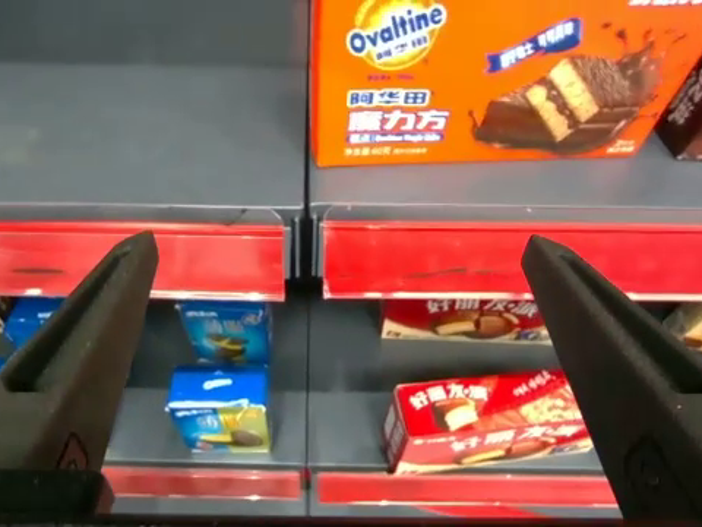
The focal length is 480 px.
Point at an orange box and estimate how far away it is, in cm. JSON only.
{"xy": [455, 79], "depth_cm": 21.8}
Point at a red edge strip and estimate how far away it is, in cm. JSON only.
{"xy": [138, 482], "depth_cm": 56.7}
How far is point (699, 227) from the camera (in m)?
0.227
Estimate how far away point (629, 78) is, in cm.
22.0
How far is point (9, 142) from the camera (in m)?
0.272
